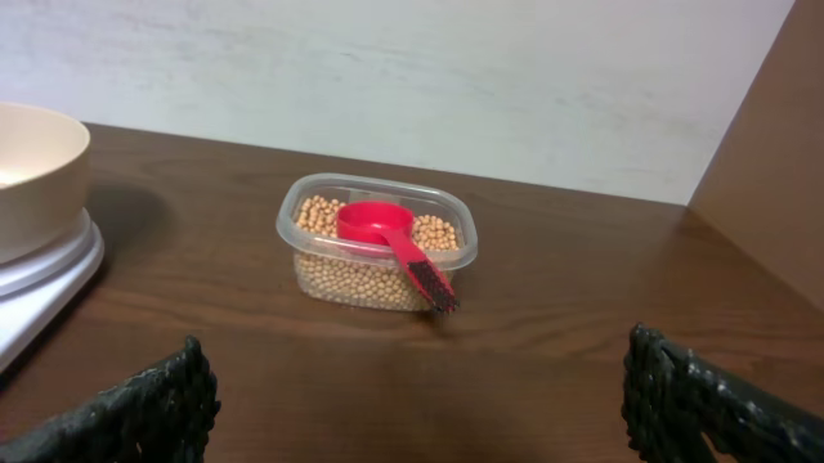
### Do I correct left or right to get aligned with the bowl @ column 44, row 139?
left

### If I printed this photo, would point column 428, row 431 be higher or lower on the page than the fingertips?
lower

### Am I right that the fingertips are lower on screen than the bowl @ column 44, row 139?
yes

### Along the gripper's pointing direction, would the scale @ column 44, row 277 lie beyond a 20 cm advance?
no

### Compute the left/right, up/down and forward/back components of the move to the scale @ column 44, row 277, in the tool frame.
left by 24.5 cm, down by 7.3 cm, forward by 16.5 cm

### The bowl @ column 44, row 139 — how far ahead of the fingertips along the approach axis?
25.1 cm

